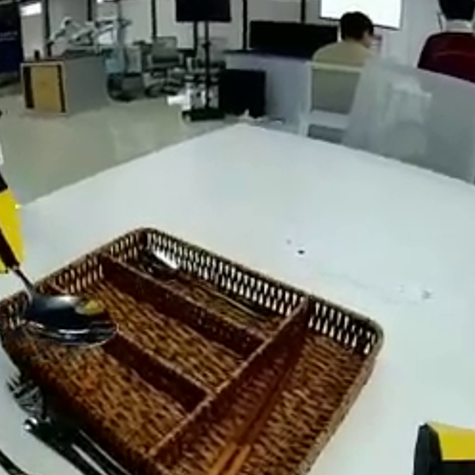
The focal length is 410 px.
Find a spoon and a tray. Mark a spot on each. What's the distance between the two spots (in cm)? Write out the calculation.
Spoon: at (58, 318), depth ≈ 21.3 cm
Tray: at (217, 397), depth ≈ 32.5 cm
Offset in the image plane ≈ 13.1 cm
Depth offset = 32.5 - 21.3 = 11.2 cm
Straight-line distance = sqrt(offset in the image plane^2 + depth offset^2) = sqrt(13.1^2 + 11.2^2) = 17.2 cm
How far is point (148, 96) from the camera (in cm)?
563.4
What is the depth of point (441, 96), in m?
0.93
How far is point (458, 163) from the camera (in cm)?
91.6
